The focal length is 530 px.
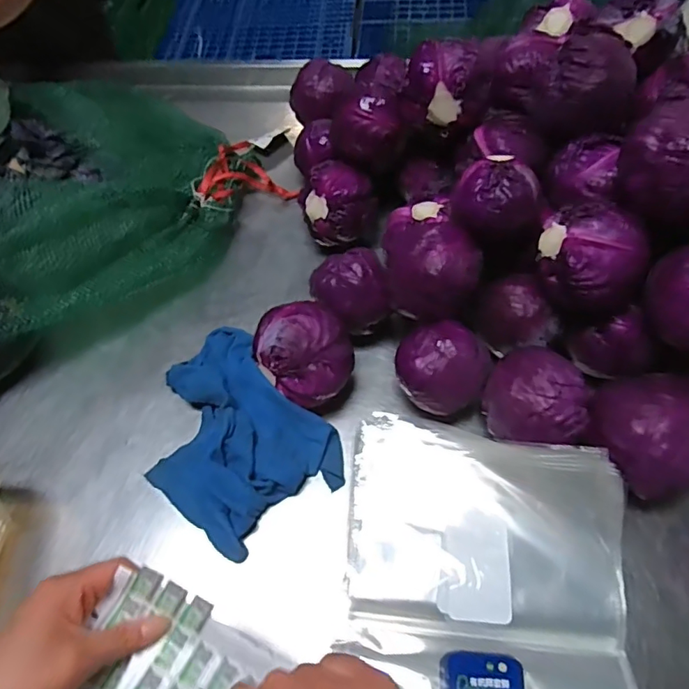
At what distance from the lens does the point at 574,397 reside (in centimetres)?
53.6

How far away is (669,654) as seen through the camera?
0.514 meters

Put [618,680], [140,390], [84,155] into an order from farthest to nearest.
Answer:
1. [84,155]
2. [140,390]
3. [618,680]

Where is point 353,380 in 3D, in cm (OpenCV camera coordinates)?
(1.2, 4.6, 68.8)

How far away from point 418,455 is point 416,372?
0.313 ft

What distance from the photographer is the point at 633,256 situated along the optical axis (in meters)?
0.540

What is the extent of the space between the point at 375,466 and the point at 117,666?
0.315m

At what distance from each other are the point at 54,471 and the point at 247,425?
259 millimetres

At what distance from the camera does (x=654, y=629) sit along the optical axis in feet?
1.728

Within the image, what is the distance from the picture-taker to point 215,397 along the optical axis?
63.7 centimetres

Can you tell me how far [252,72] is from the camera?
108.6cm

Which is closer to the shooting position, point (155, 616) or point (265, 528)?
point (155, 616)

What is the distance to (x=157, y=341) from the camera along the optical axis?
741 millimetres

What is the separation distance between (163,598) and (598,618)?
407 millimetres

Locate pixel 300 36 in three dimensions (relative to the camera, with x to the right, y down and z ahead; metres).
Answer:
(-0.203, -1.414, 2.441)

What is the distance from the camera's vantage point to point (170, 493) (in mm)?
610

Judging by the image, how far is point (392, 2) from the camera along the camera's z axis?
7.743 feet

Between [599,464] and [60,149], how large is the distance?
101.4 centimetres

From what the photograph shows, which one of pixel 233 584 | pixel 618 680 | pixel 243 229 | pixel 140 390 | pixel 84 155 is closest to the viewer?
pixel 618 680

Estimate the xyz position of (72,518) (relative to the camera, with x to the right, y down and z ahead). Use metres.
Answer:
(-0.316, 0.202, 0.617)

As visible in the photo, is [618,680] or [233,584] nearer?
[618,680]

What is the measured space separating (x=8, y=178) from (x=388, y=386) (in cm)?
79.9
